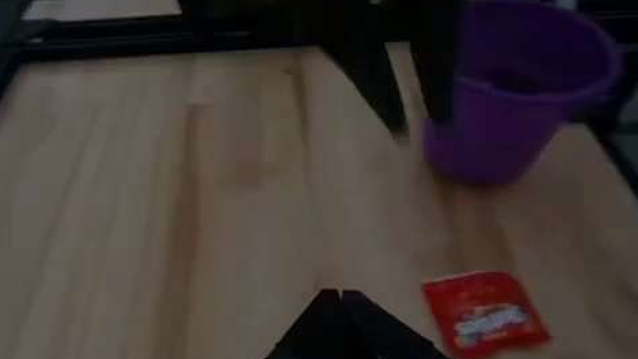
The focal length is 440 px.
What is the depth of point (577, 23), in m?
0.394
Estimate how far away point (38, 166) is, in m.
0.484
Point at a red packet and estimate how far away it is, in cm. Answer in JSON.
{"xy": [486, 316], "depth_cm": 36.0}
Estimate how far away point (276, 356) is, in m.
0.071
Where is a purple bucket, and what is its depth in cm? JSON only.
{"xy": [538, 68], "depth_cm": 43.9}
